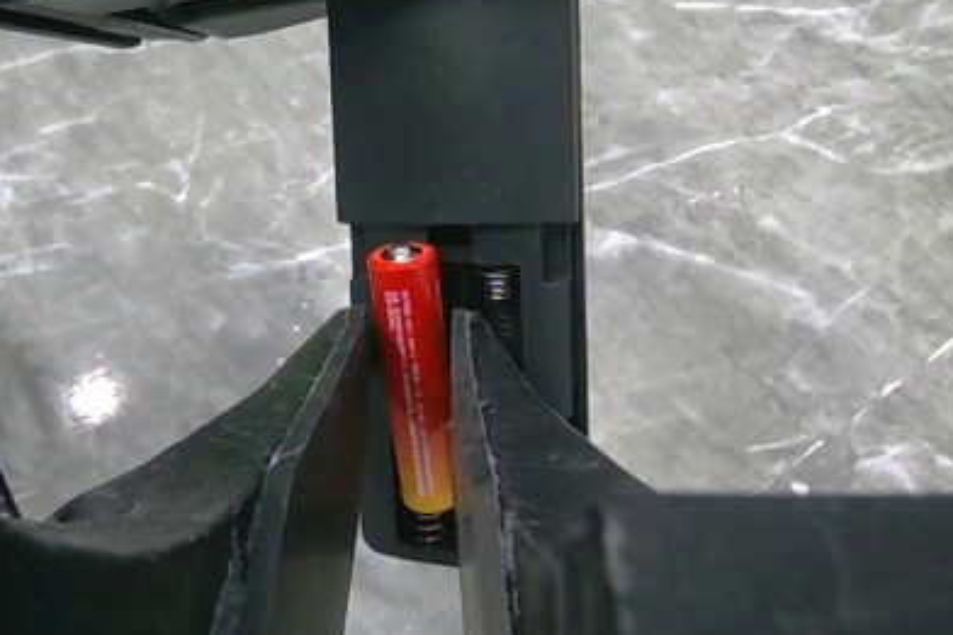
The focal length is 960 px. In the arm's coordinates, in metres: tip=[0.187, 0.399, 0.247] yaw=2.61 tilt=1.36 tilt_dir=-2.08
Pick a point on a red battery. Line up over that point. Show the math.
Red battery: at (404, 268)
Going straight down, the gripper lands at: (406, 334)
Error right in the picture: about 0.001 m
Error up in the picture: about 0.004 m
Picture right, in the arm's axes = (cos(yaw), sin(yaw)) = (cos(2.61), sin(2.61)) = (-0.862, 0.507)
Picture up, in the arm's axes = (-sin(yaw), cos(yaw)) = (-0.507, -0.862)
Move = error right * picture right + error up * picture up = 0.001 * (-0.862, 0.507) + 0.004 * (-0.507, -0.862) = (-0.003, -0.003) m
Goal = tip + move = (0.187, 0.399) + (-0.003, -0.003) = (0.184, 0.396) m
Distance to move = sqrt((-0.003)^2 + (-0.003)^2) = 0.004 m
Lined up before moving (within 0.02 m)? 0.004 < 0.02, so yes
